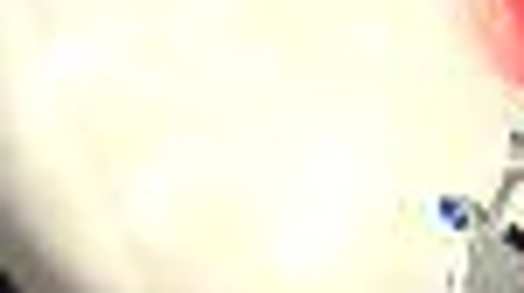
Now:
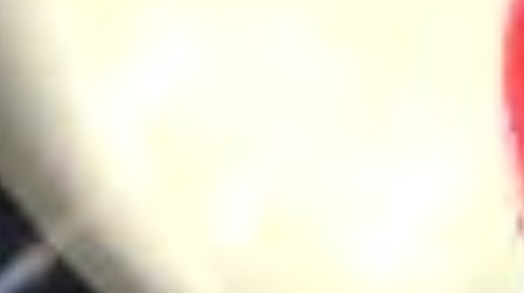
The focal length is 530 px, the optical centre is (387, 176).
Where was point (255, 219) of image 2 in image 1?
[172, 201]
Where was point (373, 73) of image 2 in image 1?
[303, 55]
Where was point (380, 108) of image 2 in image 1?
[307, 91]
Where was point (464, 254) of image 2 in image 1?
[383, 243]
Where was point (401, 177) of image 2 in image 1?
[324, 163]
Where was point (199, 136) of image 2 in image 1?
[120, 111]
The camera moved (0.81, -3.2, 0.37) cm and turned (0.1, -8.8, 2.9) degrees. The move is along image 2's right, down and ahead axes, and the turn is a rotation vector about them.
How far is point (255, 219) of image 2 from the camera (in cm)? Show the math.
Match in image 1: (172, 201)
Lens distortion: too large to triangulate
Depth ~ 181.8 cm
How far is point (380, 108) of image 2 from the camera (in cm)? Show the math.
Match in image 1: (307, 91)
Lens distortion: small
With the camera's turn undone = (307, 91) rotated by (-0.1, 8.8, -2.9) degrees = (385, 95)
Shift in y = 95 - 108 = -13 px
Pixels from centre = 95 - 176 = -81 px
Depth = (focal length * move down - pixels from centre * move ahead) / shift = (530 * (-3.2) - (-81) * 0.37) / (-13) = (-1696 - (-29.97)) / (-13) = -1666.03 / (-13) = 128.2 cm
